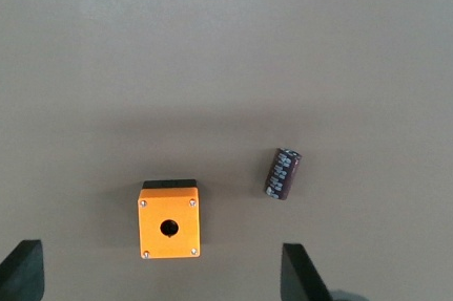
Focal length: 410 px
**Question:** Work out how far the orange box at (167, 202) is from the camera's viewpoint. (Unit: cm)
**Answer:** 48.5cm.

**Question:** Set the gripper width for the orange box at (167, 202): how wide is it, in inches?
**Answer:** 2.8in.

